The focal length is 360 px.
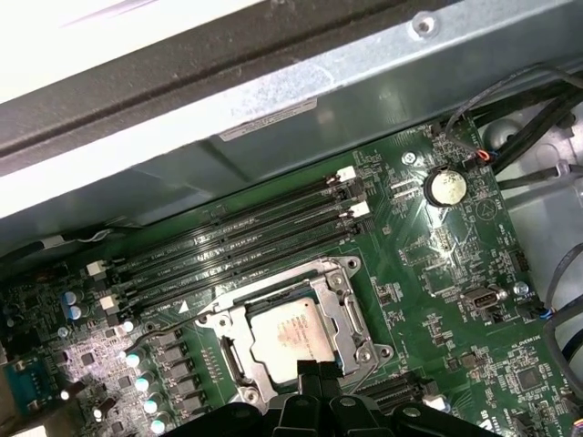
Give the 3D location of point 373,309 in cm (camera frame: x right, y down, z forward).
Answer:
(4.8, 5.0, 21.1)

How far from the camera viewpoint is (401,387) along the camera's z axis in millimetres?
208

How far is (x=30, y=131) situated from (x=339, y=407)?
107 millimetres

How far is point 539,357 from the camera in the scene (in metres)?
0.210

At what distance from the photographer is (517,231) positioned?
22.3 cm

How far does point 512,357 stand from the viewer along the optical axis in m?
0.210

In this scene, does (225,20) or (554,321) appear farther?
(554,321)

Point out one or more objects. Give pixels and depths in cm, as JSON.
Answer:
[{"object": "lowered cpu cover", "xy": [351, 317], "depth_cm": 20.5}]

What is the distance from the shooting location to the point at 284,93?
0.063 metres

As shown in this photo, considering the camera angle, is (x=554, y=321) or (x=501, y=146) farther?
(x=501, y=146)

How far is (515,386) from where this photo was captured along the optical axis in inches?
8.27

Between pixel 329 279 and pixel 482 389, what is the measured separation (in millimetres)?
112

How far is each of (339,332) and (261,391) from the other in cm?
5.6

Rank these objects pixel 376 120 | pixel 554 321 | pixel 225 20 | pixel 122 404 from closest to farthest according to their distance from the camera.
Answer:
pixel 225 20
pixel 376 120
pixel 554 321
pixel 122 404

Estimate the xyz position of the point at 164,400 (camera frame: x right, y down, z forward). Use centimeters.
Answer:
(-7.5, 10.6, 21.4)

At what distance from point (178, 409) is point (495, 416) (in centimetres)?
18.7

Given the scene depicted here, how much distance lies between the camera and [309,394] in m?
0.125

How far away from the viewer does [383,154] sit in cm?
21.0
